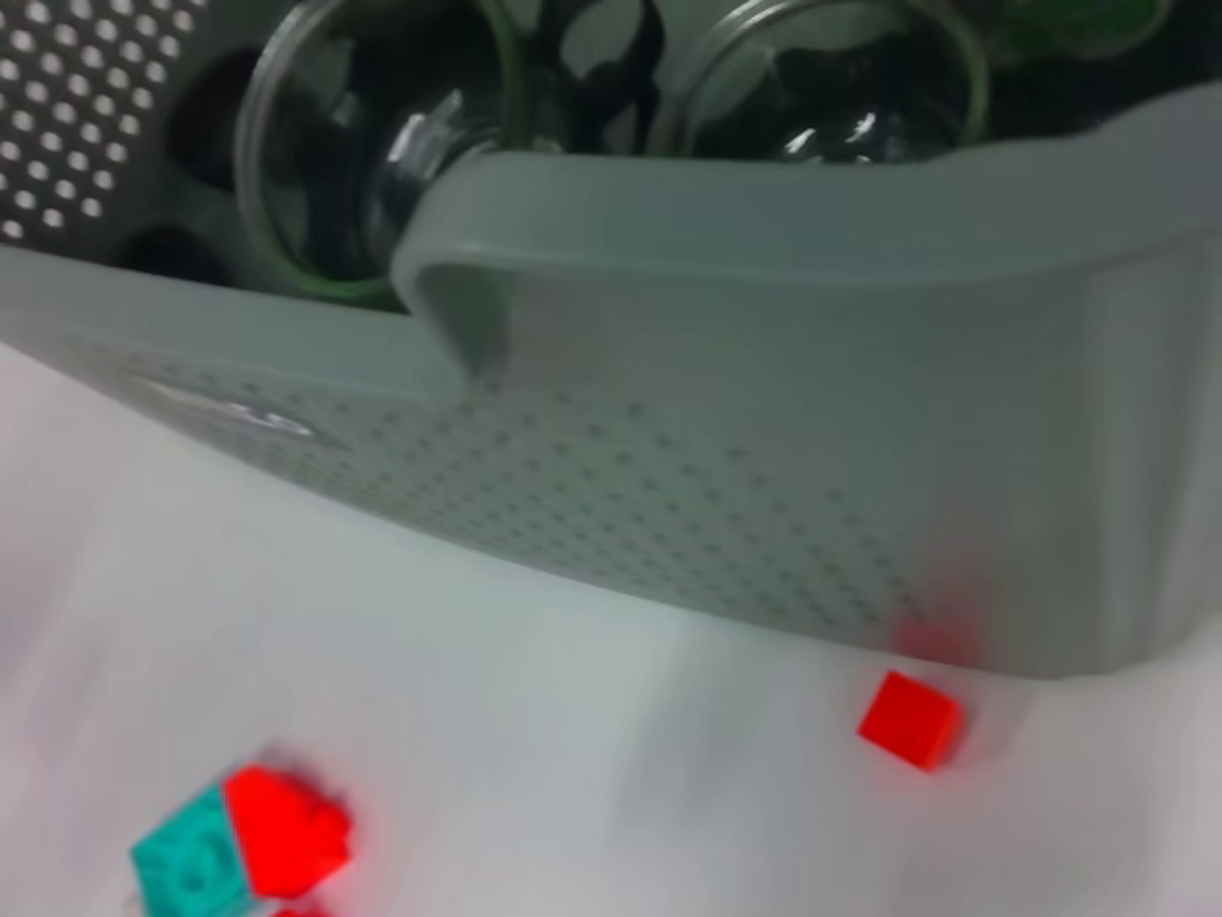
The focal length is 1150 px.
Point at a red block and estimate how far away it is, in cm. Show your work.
Location: (913, 721)
Endpoints: (895, 753), (930, 689)
Span in pixels = sqrt((930 - 895)**2 + (753 - 689)**2) = 73 px
Actual span ~ 1.5 cm
Depth = focal length * actual span / span in pixels = 1150 * 1.5 / 73 = 23.6 cm
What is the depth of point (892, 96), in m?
0.278
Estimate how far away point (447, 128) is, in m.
0.297
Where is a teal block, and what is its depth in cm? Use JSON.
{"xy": [188, 864], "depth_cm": 29.6}
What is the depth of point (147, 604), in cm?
34.5
